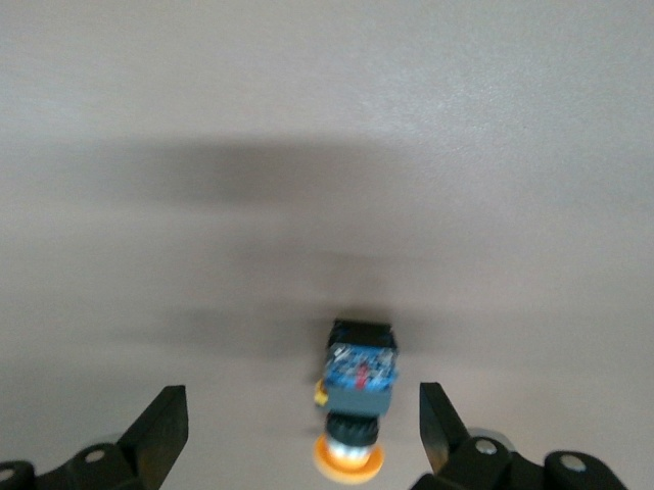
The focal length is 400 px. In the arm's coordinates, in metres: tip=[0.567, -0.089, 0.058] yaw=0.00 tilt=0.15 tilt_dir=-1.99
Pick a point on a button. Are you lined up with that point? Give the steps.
Button: at (356, 394)
Where the gripper would land: (314, 330)
Offset right in the image ≈ 0.022 m
Offset up in the image ≈ -0.018 m
Image right, in the arm's axes = (cos(yaw), sin(yaw)) = (cos(0.00), sin(0.00)) = (1.000, 0.000)
Image up, in the arm's axes = (-sin(yaw), cos(yaw)) = (0.000, 1.000)
Move = offset right * image right + offset up * image up = 0.022 * (1.000, 0.000) + (-0.018) * (0.000, 1.000) = (0.022, -0.018) m
Target = tip + move = (0.567, -0.089) + (0.022, -0.018) = (0.589, -0.107) m
Length of the move = sqrt(0.022^2 + (-0.018)^2) = 0.028 m
Lined up (within 0.02 m)? 0.028 >= 0.02, so no
